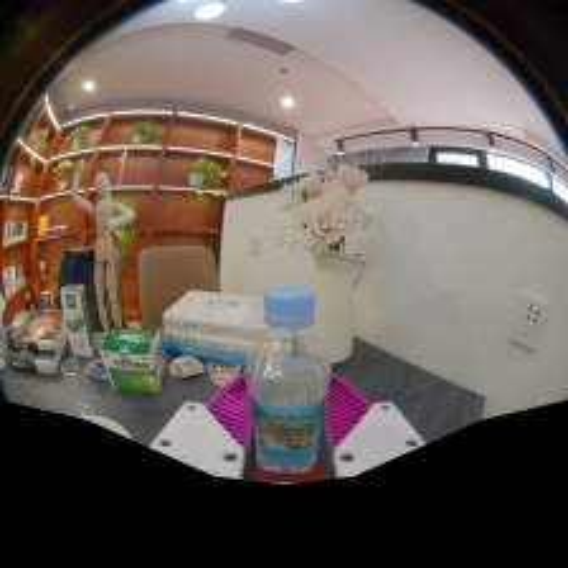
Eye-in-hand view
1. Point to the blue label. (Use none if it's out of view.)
287,434
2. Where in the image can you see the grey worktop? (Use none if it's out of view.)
419,381
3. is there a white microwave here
nope
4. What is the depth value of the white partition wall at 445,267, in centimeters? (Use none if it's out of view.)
34.5cm
